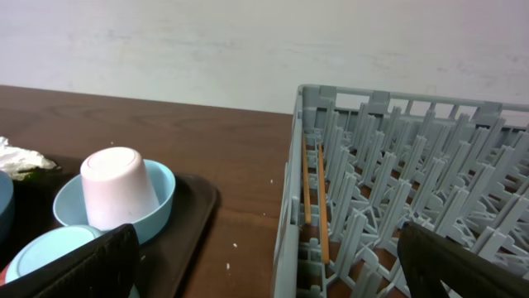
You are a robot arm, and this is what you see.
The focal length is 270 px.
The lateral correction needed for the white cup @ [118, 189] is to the left.
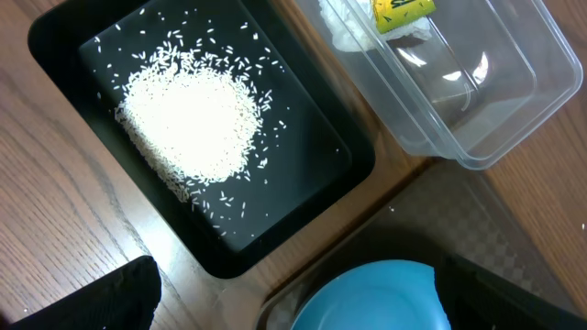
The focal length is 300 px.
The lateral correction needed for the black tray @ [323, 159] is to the right.
